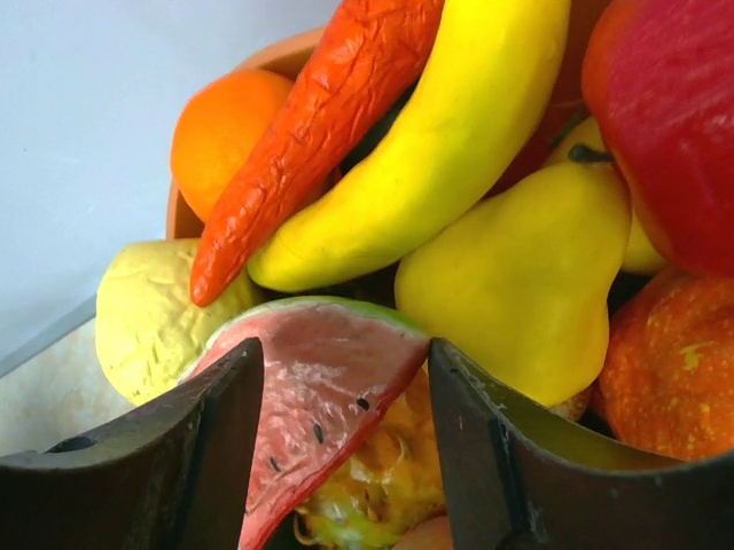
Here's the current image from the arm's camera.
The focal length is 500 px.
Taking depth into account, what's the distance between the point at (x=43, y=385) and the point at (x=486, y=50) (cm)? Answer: 69.7 centimeters
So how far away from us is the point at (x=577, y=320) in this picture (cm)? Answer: 14.5 centimeters
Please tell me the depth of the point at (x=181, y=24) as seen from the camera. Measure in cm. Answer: 28.5 centimeters
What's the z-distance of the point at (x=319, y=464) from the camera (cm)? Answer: 14.4 centimeters
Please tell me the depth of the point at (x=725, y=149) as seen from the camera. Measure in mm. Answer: 101 millimeters
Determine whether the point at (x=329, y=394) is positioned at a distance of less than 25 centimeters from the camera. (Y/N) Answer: Y
